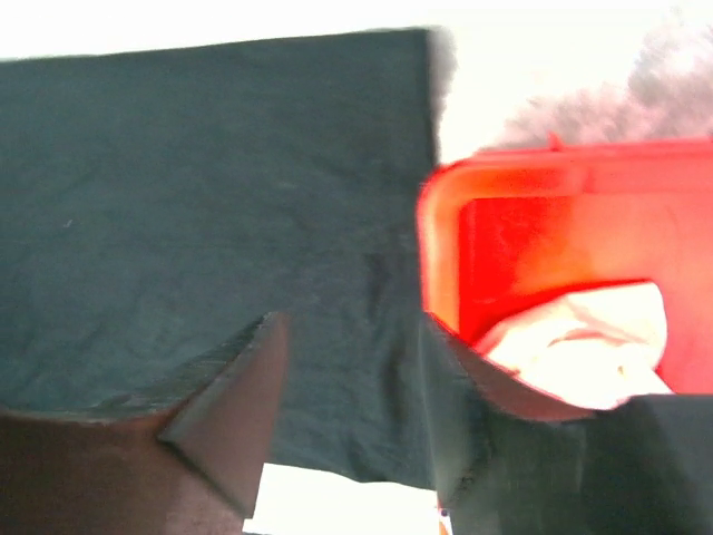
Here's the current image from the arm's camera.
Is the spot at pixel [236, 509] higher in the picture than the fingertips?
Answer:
No
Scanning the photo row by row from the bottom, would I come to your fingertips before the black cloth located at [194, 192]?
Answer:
Yes
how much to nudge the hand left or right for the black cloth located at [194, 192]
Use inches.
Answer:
4.2 in to the left
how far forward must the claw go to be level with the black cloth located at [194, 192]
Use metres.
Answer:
Roughly 0.135 m
